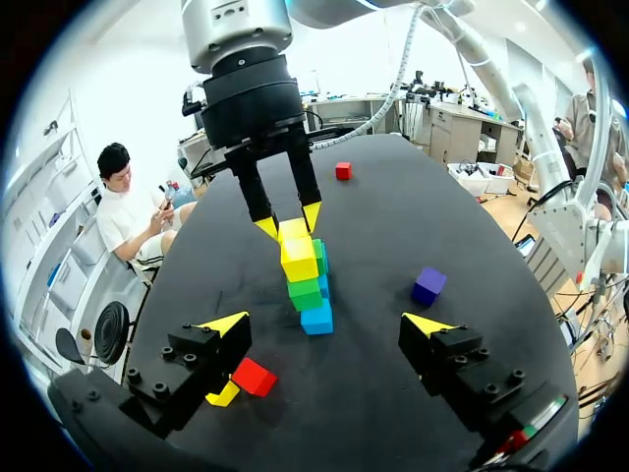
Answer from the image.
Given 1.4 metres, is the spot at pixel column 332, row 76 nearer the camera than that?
No.
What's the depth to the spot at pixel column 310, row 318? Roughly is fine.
0.2 metres.
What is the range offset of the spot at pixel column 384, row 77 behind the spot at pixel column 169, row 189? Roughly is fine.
0.5 metres.
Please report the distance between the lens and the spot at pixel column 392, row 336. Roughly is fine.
0.2 metres.
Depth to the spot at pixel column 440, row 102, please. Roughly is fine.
1.6 metres.
